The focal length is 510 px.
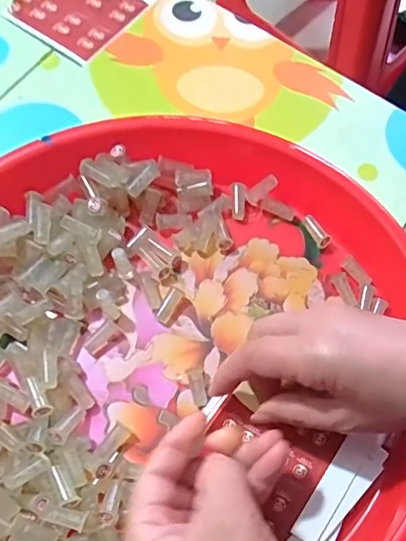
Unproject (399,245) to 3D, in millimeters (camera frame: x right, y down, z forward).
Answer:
(127, -15, 321)

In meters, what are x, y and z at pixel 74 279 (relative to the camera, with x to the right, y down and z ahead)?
(-0.076, 0.010, 0.346)

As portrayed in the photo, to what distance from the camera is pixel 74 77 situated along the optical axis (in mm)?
454

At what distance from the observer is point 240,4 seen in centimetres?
100.3

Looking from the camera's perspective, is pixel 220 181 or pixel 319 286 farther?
pixel 220 181

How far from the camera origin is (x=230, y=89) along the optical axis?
442 mm

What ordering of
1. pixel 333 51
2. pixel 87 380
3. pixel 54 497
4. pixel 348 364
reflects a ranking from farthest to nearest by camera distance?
pixel 333 51, pixel 87 380, pixel 54 497, pixel 348 364

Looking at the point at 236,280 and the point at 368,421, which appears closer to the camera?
the point at 368,421

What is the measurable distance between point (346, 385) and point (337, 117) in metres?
0.261

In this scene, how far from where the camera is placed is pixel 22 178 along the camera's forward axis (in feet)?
1.212

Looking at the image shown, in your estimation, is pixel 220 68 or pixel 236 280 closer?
pixel 236 280

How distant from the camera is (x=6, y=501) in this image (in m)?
0.282

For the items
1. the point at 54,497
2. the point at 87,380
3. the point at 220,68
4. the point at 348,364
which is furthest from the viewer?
the point at 220,68

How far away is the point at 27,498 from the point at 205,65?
0.340 metres

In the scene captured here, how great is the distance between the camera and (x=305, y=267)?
0.355 m

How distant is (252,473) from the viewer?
0.829ft

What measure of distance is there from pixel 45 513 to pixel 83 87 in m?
0.315

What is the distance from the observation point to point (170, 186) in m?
0.386

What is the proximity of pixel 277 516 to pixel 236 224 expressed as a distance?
0.201m

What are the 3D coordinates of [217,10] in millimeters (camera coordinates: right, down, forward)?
(20, -206, 480)

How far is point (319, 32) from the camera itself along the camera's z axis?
1.242 meters

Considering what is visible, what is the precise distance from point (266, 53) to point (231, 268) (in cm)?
19.8

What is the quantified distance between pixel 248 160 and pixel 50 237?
13.8cm
